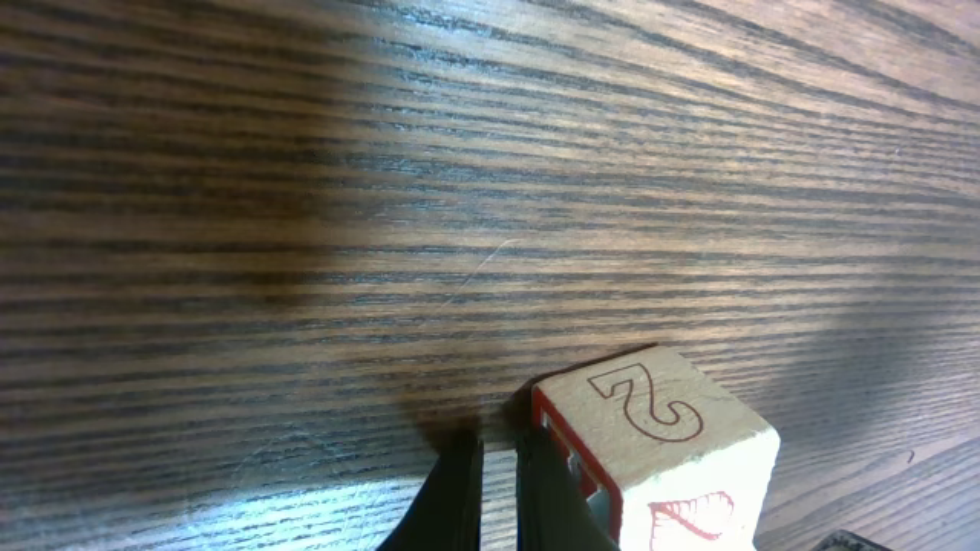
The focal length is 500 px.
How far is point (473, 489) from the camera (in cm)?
7.7
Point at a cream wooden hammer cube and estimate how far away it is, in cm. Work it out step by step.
Pixel: (668, 446)
Edge pixels: (562, 449), (777, 449)
Apparent size = 777 - 562 = 215 px
True size: about 3.5 cm
Distance from the camera = focal length * true size / apparent size = 500 * 3.5 / 215 = 8.1 cm
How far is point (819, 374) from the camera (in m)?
0.133
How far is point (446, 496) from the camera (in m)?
0.067
